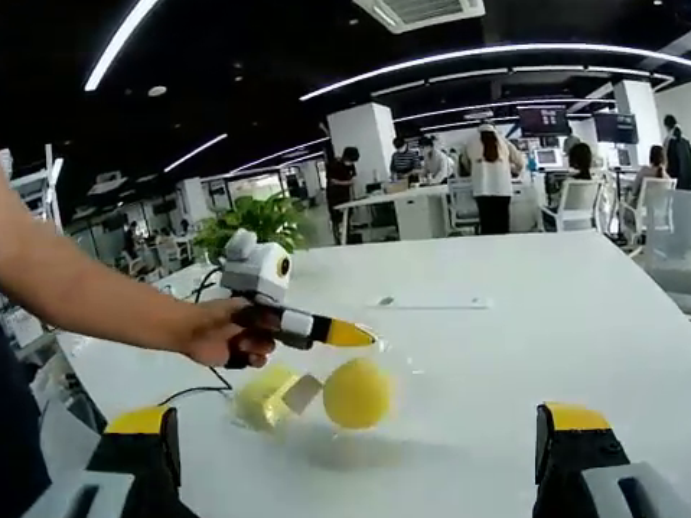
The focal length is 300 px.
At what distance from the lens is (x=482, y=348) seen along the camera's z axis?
17.51 inches

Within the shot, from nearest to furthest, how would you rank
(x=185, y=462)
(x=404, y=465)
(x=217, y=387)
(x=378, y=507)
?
(x=378, y=507)
(x=404, y=465)
(x=185, y=462)
(x=217, y=387)

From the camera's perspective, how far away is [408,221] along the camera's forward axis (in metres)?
3.335

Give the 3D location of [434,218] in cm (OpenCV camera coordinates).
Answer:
(99.8, -46.1, 329.2)

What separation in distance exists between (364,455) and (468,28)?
4047 millimetres

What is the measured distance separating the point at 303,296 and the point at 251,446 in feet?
1.808

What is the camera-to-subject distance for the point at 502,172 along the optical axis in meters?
2.323

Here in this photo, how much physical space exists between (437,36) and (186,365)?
4.044m

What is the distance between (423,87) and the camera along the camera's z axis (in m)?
4.943

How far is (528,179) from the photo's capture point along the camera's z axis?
287.4 centimetres

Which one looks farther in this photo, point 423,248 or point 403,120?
point 403,120

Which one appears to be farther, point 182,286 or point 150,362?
point 182,286

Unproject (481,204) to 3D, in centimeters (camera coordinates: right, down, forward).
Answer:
(122.7, -51.3, 254.6)

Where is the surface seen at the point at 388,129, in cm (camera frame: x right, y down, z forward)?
(85.4, -264.8, 574.1)

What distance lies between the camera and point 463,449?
10.68 inches

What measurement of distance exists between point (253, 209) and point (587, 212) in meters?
2.463

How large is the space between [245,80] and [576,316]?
13.755 ft

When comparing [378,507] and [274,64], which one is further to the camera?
[274,64]

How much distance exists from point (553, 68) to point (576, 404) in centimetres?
553.9

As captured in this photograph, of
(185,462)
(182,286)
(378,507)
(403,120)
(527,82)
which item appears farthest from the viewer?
(403,120)

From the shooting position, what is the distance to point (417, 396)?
0.383 meters

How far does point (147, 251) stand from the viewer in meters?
5.532

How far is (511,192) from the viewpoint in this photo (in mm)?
2399
